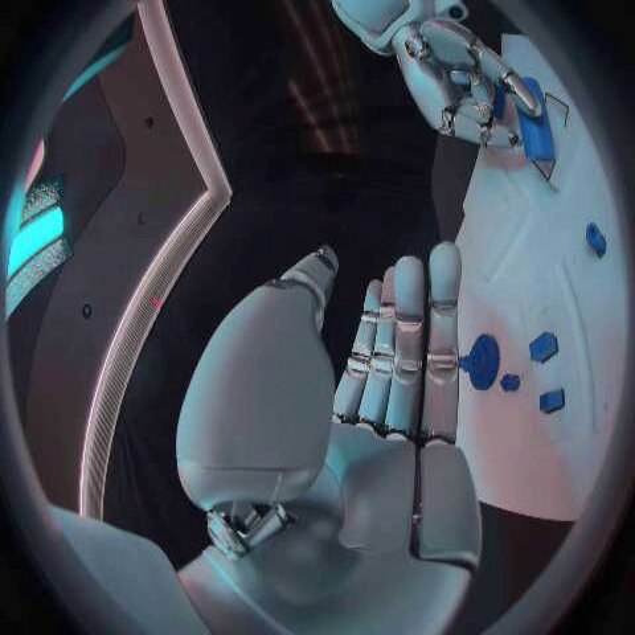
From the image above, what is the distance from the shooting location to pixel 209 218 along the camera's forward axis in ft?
4.24

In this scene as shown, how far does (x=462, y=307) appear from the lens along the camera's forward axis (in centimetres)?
27.8

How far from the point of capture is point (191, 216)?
116.4 centimetres

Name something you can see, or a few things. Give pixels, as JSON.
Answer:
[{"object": "board", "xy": [529, 265]}]
